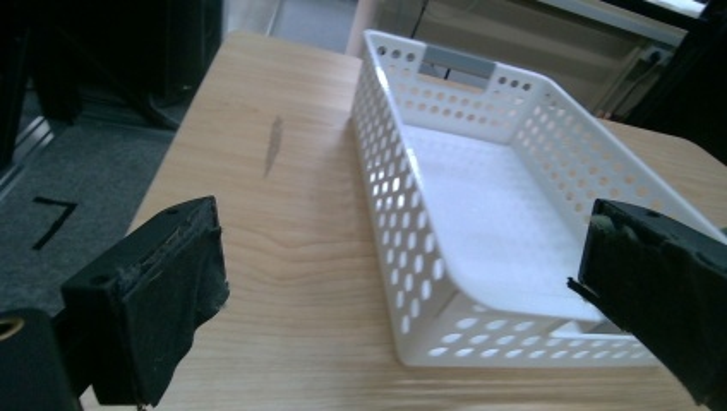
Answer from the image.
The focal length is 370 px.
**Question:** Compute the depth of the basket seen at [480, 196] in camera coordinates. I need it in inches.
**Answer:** About 13.4 inches from the camera.

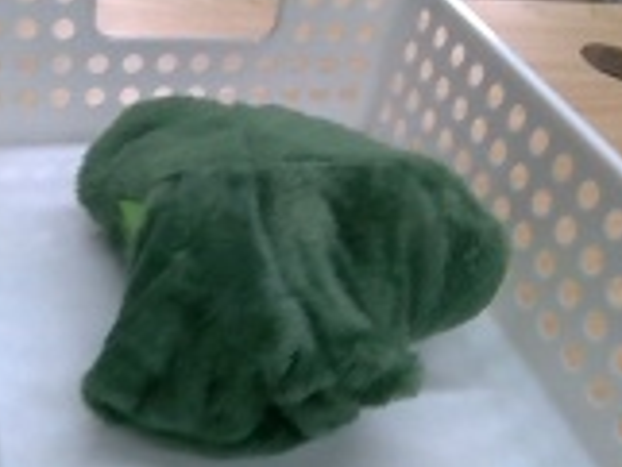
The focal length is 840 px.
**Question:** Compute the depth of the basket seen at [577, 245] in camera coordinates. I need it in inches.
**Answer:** About 11.7 inches from the camera.

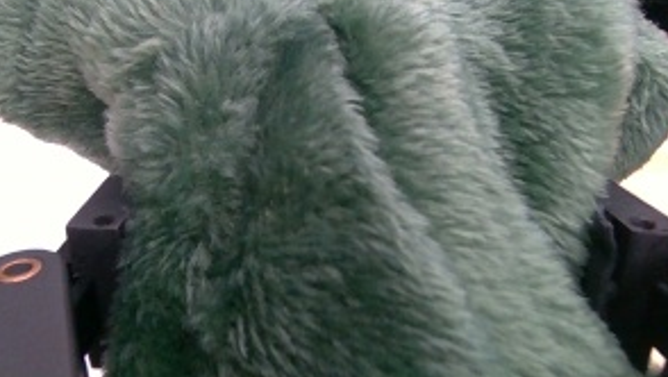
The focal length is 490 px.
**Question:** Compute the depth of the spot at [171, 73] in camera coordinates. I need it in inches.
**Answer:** About 2.7 inches from the camera.

